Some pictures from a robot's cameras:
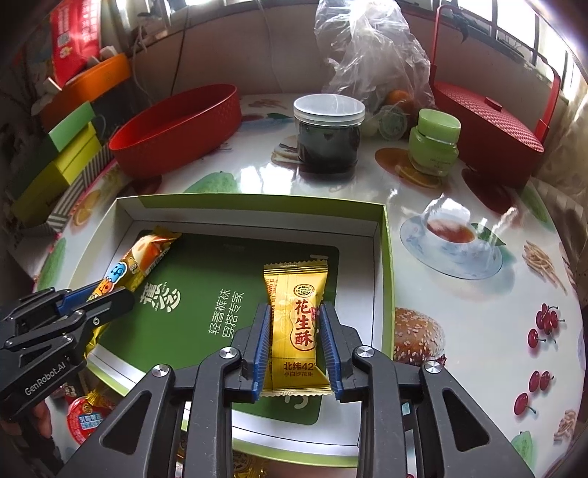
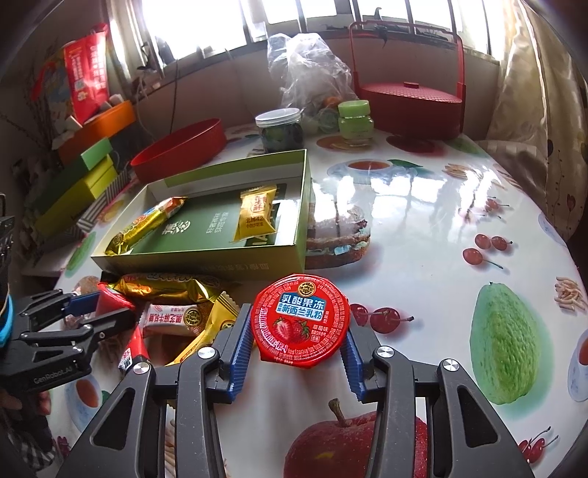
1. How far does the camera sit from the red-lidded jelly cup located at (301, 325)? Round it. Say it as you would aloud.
Ten centimetres.
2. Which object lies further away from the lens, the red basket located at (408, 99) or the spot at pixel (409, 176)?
The red basket located at (408, 99).
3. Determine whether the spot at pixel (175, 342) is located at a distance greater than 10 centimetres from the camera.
Yes.
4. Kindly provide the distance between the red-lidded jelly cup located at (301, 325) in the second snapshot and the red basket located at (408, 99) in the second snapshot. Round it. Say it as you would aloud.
Thirty-seven centimetres.
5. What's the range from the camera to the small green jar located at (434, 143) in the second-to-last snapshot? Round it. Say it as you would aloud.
Eighteen centimetres.
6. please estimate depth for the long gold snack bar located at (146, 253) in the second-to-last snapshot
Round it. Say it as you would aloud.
Fifteen centimetres.
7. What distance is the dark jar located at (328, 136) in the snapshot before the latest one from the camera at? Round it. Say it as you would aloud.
Nineteen centimetres.
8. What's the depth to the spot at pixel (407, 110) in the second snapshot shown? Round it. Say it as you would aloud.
Twenty-eight centimetres.
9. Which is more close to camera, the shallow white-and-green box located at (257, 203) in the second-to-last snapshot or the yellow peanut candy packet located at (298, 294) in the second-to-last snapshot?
The yellow peanut candy packet.
